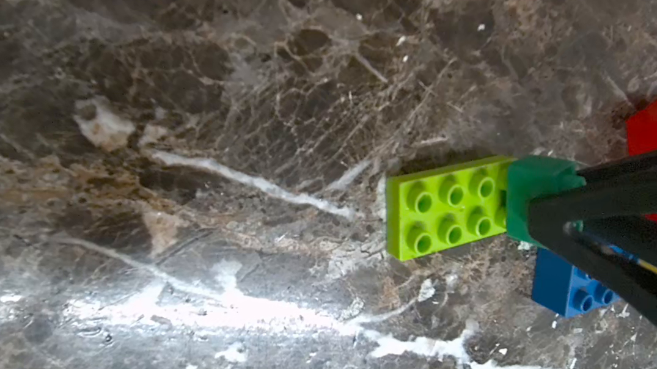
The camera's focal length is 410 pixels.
Q: Pretend the robot grabs the long lime-green studded plastic brick at 444,205 and brings it to the blue brick at 566,292. Does the gripper carry it left or right in the frame?
A: Right
Q: Would a 20 millimetres gap between the fingers be wide enough for the long lime-green studded plastic brick at 444,205? (yes/no)
A: No
Q: Moving the long lime-green studded plastic brick at 444,205 toward the blue brick at 566,292: up or down, as seen in the picture?
A: Down
